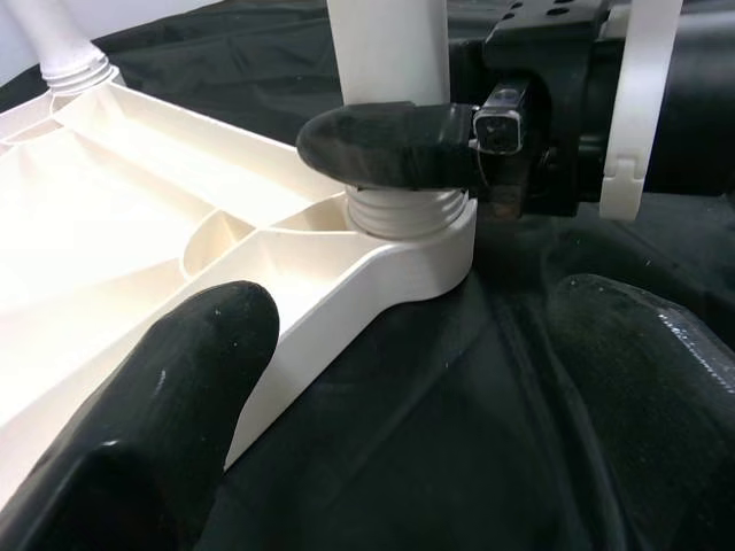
How much more distant from the viewpoint is the spot at x=133, y=202 than the socket @ x=434, y=263? [cm] -> Depth difference is 8 cm.
What's the distance from my viewpoint to the spot at x=493, y=286? [cm] -> It's roughly 19 cm from the lens.
How far is the socket @ x=434, y=263 away from the spot at x=481, y=427? [cm] -> Roughly 6 cm.
